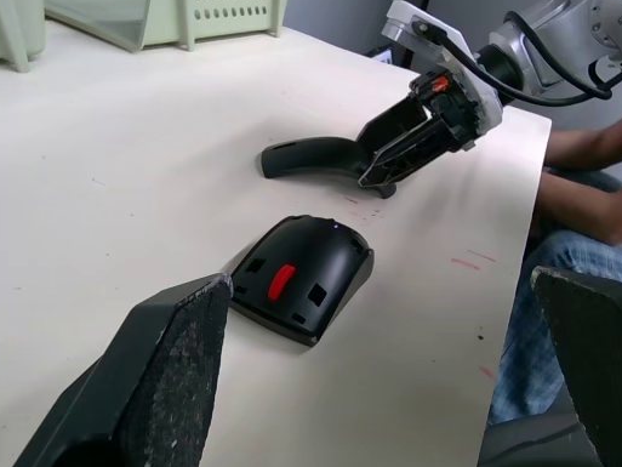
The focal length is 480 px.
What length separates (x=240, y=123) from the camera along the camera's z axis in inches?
17.67

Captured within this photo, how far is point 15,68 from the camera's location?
1.515ft

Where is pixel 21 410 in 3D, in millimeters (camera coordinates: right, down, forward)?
(-113, 69, 189)

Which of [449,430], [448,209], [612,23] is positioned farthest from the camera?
[448,209]

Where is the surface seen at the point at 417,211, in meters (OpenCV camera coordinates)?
(0.083, -0.017, 0.367)

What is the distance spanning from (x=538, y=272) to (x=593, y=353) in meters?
0.027

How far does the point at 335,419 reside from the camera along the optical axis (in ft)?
0.677

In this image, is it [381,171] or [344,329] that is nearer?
[344,329]

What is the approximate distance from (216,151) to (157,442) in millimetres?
349

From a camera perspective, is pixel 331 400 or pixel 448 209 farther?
pixel 448 209

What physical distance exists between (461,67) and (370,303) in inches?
6.78

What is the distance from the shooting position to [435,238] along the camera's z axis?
0.339 metres

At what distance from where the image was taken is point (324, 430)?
20.1cm

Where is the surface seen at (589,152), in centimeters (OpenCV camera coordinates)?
(52.5, -15.3, 86.3)

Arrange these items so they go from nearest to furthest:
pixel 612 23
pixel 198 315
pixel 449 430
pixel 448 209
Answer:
pixel 198 315
pixel 449 430
pixel 612 23
pixel 448 209

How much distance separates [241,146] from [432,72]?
16.9 cm

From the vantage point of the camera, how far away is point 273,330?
0.237 metres

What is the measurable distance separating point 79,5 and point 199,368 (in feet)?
2.190

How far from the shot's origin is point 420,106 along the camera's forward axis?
1.143ft

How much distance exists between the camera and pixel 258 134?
439 mm

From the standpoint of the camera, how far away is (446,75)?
0.329 metres

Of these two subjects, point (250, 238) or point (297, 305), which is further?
point (250, 238)

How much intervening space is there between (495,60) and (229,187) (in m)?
0.208
